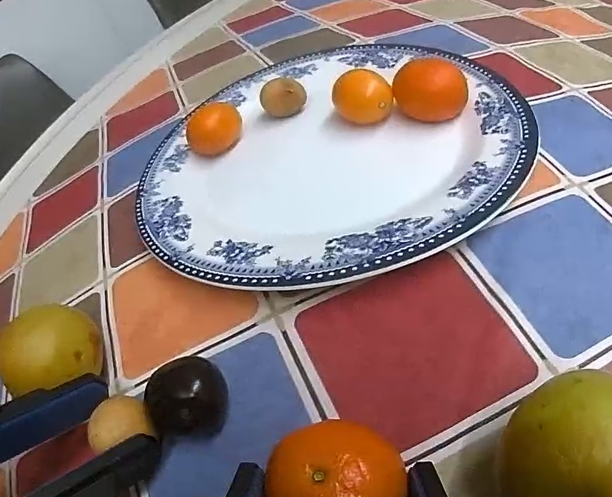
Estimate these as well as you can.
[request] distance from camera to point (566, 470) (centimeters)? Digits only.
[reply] 7.4
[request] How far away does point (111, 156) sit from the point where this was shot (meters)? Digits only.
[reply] 0.326
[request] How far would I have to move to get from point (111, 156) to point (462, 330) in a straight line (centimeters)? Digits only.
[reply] 29.7
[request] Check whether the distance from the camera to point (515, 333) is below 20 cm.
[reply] yep
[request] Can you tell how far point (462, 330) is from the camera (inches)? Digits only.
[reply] 5.8
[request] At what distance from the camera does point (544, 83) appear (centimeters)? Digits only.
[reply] 25.0
